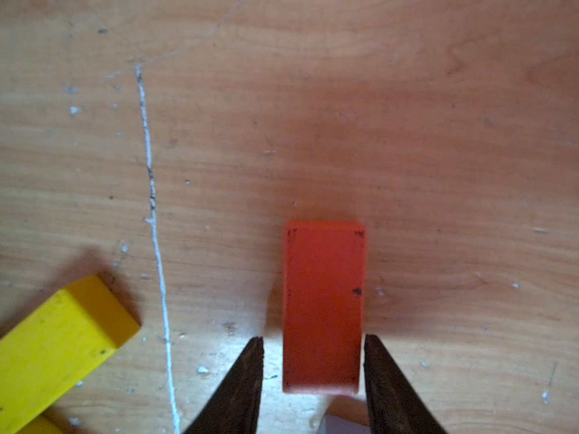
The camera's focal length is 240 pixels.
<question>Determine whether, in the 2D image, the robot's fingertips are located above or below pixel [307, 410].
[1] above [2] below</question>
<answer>1</answer>
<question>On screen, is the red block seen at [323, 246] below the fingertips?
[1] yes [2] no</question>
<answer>2</answer>
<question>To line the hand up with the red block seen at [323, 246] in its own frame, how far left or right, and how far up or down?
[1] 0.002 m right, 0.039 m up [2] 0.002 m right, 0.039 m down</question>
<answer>1</answer>
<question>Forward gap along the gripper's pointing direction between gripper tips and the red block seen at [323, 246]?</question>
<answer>0.010 m.</answer>
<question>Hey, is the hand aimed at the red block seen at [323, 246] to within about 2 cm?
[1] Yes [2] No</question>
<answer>2</answer>
